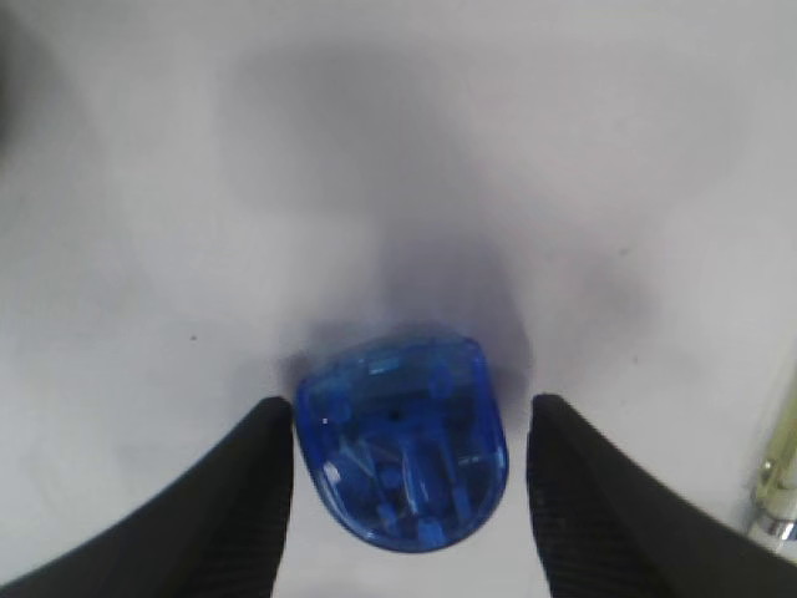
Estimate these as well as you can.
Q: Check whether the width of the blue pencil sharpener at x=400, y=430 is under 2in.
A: Yes
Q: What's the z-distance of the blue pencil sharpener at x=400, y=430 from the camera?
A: From the look of it, the blue pencil sharpener at x=400, y=430 is 4.3in from the camera.
